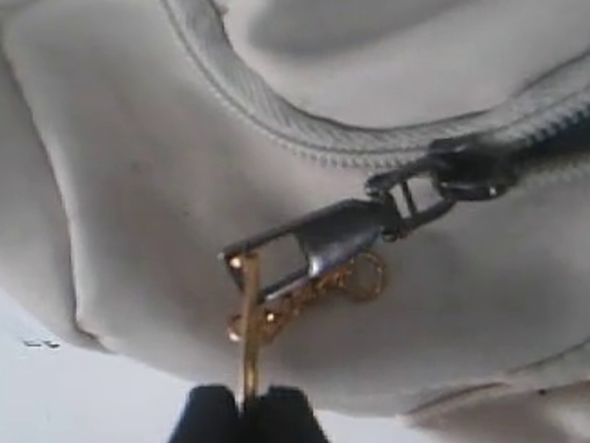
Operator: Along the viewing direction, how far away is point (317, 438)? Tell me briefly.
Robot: Point (317, 438) sits about 0.099 metres away.
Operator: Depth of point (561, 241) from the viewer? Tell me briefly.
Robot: Point (561, 241) sits about 0.153 metres away.
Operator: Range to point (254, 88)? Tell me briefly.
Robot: 0.153 metres, roughly.
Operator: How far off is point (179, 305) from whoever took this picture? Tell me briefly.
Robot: The camera is 0.146 metres from point (179, 305).
